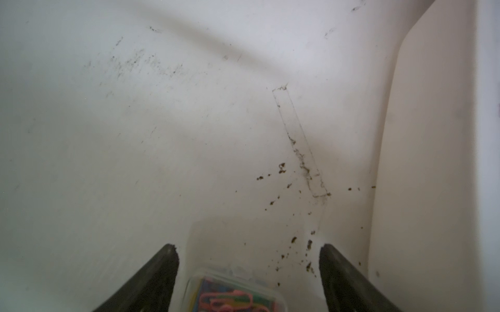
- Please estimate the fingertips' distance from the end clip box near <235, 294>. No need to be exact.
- 29 mm
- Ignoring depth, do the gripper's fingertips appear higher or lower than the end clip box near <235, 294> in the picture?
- higher
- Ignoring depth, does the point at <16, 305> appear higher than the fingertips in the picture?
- no
